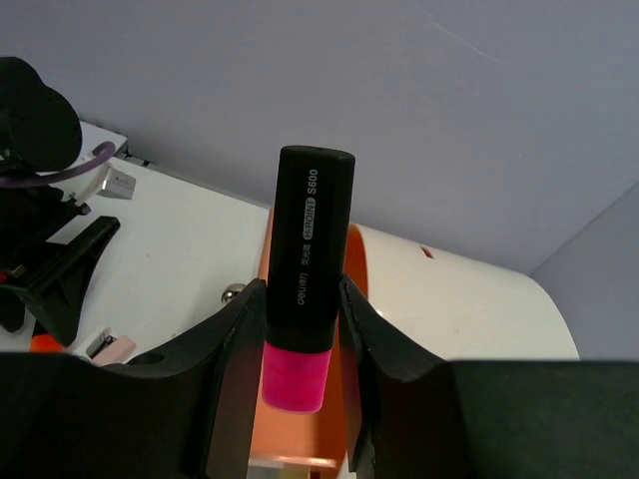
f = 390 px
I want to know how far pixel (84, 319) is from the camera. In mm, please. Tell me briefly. Roughly 432 mm from the viewpoint.
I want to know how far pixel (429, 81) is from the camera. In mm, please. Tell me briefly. Roughly 504 mm from the viewpoint.
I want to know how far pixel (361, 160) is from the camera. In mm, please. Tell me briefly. Roughly 602 mm from the viewpoint.
